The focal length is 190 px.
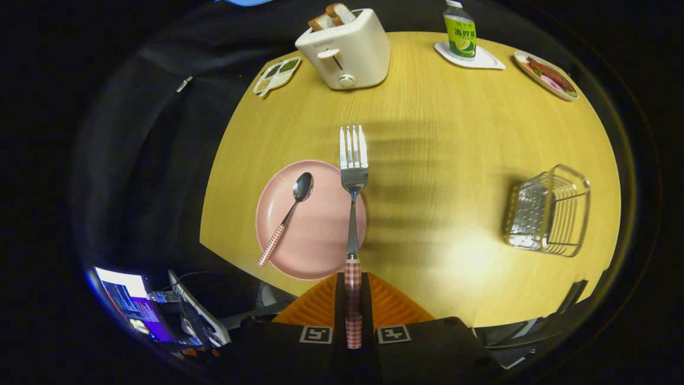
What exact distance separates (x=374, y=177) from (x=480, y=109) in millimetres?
232

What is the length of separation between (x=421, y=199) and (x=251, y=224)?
0.342 m

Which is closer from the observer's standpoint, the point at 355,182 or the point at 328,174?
the point at 355,182

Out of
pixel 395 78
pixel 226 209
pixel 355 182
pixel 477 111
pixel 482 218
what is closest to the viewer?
pixel 355 182

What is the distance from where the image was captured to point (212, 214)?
0.472m

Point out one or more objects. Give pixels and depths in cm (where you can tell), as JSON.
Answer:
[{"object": "fork", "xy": [353, 174]}, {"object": "white toaster", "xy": [344, 49]}, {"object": "spoon", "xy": [288, 216], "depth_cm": 32.4}, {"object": "small divided dish", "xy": [276, 75], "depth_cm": 48.1}, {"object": "wire cutlery holder", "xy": [547, 211]}, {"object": "laptop", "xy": [131, 304]}]

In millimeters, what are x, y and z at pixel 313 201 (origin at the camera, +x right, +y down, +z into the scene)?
(-48, 18, 318)

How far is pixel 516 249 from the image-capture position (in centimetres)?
17.2

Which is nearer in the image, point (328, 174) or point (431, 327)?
point (431, 327)

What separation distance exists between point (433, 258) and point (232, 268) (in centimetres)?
111.4

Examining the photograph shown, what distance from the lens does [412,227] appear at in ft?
0.813

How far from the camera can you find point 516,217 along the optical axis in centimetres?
15.8

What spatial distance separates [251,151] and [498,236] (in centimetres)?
53.8

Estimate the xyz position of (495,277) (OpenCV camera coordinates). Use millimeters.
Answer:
(207, 131, 176)

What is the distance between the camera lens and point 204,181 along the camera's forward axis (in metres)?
0.817

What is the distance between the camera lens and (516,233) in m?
0.153

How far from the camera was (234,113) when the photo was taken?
556 mm

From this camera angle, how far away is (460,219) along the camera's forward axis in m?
0.221
